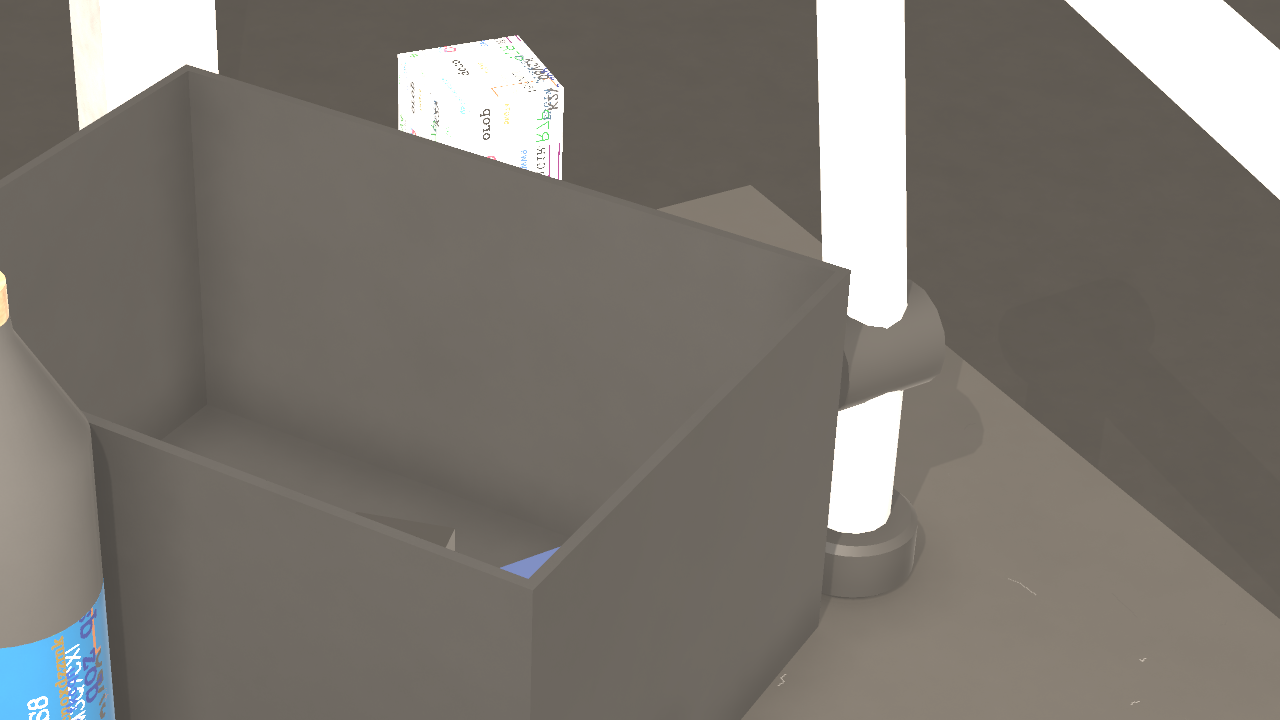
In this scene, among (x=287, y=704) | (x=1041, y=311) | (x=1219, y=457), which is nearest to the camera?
(x=287, y=704)

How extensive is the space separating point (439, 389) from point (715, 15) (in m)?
2.542

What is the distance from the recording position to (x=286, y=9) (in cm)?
396.5

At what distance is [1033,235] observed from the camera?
3503 mm

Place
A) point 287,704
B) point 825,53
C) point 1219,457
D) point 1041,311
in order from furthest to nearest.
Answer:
point 1041,311, point 1219,457, point 825,53, point 287,704

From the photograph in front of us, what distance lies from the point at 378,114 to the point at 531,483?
7.361ft

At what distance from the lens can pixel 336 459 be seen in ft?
5.178

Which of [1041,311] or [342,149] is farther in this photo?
[1041,311]

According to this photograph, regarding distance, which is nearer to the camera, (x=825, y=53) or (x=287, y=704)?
(x=287, y=704)

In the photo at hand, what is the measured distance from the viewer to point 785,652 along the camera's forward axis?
143.6cm

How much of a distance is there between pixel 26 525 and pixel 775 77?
2.759 m

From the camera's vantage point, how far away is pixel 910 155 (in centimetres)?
366.8

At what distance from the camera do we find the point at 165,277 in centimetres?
154.3

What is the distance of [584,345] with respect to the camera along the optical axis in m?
1.453

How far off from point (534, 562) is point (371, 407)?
0.157m

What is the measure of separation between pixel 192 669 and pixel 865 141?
0.416 meters

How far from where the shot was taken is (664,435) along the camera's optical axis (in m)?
1.455

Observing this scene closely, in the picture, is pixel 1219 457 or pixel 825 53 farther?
pixel 1219 457

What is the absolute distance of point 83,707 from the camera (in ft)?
4.033

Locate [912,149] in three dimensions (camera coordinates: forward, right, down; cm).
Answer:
(368.2, 36.1, -27.9)

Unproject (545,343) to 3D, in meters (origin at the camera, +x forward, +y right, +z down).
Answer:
(1.466, -0.050, -0.009)

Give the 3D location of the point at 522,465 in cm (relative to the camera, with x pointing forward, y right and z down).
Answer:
(151.6, -6.4, 5.8)

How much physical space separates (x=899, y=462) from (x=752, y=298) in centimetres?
25.4
